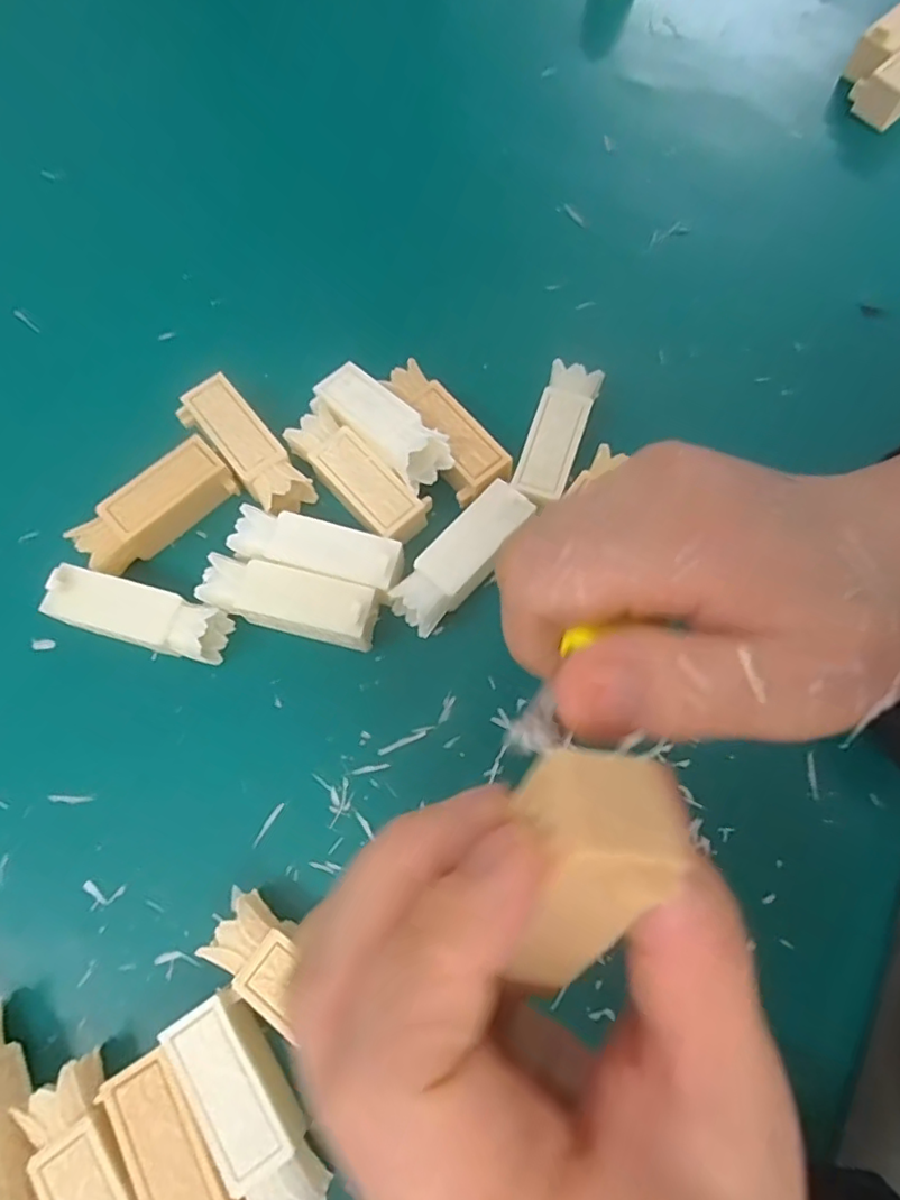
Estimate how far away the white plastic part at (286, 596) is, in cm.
24.0
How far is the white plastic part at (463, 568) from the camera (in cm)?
24.5
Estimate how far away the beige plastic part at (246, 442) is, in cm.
26.3
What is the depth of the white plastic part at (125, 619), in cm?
23.9
